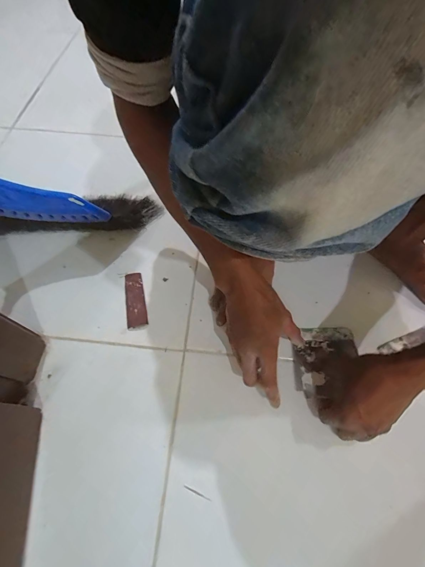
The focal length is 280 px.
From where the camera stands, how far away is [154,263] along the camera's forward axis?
1.680 ft

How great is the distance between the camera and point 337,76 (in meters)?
0.066

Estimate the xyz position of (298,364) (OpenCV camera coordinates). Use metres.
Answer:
(0.134, 0.126, 0.430)

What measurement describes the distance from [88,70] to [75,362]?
2.986 feet

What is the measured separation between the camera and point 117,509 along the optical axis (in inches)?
13.74

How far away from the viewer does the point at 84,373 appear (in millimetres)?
428

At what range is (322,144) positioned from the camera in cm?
7.8

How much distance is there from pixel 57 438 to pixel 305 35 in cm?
48.0

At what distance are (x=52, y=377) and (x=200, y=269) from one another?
292mm

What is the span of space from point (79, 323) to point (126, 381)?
0.425ft

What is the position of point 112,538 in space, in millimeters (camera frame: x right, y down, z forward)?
(-119, 305, 333)

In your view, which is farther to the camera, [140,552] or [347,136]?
[140,552]

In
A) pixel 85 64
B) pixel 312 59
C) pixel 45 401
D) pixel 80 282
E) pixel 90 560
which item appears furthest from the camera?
pixel 85 64

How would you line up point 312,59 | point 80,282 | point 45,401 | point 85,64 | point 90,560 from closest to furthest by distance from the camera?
point 312,59 → point 90,560 → point 45,401 → point 80,282 → point 85,64

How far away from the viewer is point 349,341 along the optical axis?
44.9 centimetres

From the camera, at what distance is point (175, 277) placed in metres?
0.505

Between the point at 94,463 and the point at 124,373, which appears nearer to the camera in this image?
the point at 94,463

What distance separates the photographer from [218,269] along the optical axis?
366 millimetres

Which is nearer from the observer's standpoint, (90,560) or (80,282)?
(90,560)

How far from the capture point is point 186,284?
1.638 ft

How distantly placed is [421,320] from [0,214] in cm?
72.1

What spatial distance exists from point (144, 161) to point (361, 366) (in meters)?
0.379

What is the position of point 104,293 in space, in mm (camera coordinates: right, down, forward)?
(-190, 17, 489)
